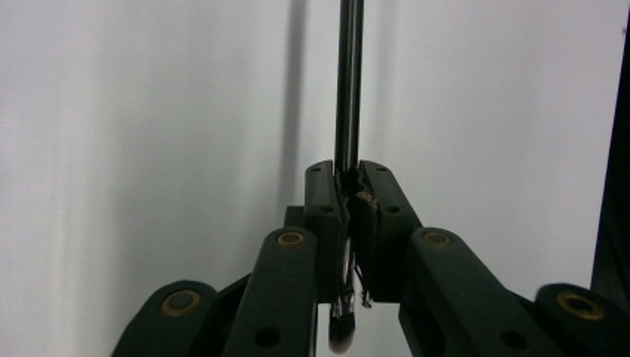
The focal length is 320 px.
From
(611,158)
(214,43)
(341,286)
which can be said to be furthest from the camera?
(611,158)

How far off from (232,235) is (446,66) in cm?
13.4

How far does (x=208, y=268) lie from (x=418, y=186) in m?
0.11

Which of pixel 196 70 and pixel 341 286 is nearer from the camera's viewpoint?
pixel 341 286

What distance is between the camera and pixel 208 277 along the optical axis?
15.8 cm

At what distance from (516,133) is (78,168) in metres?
0.22

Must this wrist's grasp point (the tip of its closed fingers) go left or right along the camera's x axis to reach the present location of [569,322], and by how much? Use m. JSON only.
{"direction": "right", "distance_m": 0.031}

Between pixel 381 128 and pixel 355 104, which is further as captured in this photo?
pixel 381 128

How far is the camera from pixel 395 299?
80 mm

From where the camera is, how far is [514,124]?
0.16 m

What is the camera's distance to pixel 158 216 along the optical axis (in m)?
0.15

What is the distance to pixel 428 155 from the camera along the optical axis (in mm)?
160

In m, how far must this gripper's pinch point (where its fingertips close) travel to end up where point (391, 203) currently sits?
0.03

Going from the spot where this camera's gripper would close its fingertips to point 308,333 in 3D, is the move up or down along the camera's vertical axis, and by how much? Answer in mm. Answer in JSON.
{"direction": "down", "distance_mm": 17}

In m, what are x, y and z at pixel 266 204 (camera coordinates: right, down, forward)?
(-0.023, 0.013, 0.157)

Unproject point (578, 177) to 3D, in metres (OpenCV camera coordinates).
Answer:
(0.137, 0.000, 0.165)

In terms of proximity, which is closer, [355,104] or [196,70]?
[355,104]

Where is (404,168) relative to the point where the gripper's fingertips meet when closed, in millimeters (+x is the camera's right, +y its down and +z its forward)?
(35, -11, 47)

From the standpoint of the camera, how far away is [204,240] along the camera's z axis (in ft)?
0.51

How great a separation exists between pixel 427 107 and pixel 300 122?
6.3 cm

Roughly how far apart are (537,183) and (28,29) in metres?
0.26

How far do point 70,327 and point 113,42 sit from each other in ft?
0.46

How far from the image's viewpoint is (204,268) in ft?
0.52

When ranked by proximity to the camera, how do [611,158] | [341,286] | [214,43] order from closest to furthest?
[341,286], [214,43], [611,158]

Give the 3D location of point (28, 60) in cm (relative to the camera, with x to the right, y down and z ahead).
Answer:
(-13.3, -5.5, 14.9)

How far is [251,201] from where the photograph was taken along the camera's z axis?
15.7 centimetres

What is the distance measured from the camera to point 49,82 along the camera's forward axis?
15.0 centimetres
